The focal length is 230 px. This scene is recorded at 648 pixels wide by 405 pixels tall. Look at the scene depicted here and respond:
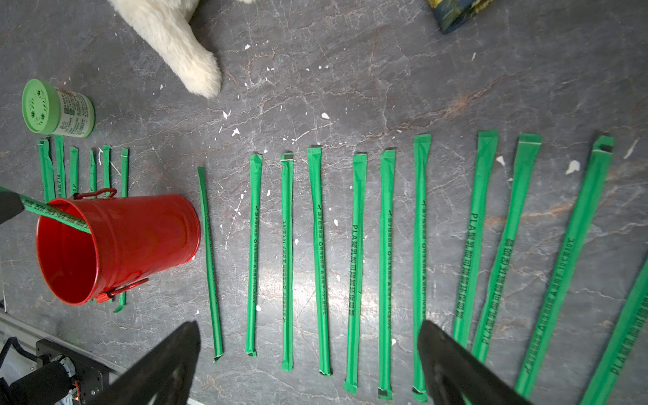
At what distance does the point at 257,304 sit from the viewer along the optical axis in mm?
281

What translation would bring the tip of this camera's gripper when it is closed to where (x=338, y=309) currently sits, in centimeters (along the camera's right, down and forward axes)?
(2.8, 5.9, 15.3)

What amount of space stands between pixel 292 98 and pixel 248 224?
0.145 m

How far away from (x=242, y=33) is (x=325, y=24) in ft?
0.324

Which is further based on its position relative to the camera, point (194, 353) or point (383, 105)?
point (383, 105)

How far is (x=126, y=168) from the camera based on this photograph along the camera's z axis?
0.335 metres

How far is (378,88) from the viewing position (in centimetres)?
21.8

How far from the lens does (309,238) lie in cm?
25.3

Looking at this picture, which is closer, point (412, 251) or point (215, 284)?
point (412, 251)

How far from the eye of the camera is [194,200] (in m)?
0.300

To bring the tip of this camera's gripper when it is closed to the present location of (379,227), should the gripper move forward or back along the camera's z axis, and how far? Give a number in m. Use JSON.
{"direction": "forward", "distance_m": 0.131}

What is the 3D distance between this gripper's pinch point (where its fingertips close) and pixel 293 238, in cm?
16.6

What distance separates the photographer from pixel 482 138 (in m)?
0.192

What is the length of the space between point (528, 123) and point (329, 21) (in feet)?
0.653

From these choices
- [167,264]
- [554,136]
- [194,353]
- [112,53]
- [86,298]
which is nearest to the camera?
[194,353]

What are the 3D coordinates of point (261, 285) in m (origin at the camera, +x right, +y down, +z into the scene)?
(-0.062, 0.093, 0.277)

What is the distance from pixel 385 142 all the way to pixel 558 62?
136mm

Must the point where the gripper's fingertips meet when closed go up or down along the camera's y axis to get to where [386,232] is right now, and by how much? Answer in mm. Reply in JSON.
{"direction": "up", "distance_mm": 24}

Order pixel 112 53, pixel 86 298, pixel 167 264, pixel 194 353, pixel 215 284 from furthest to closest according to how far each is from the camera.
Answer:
pixel 112 53 > pixel 215 284 > pixel 167 264 > pixel 86 298 > pixel 194 353

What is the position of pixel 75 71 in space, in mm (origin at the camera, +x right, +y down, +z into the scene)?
(-374, -195, 359)

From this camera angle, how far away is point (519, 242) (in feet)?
0.632

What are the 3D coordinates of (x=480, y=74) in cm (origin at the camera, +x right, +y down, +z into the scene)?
(14.3, -10.2, 19.2)

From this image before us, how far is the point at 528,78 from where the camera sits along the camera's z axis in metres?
0.183

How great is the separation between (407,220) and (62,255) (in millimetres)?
353

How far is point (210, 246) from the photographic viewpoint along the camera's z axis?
0.955 ft

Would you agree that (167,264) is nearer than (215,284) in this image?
Yes

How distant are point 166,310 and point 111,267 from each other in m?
0.164
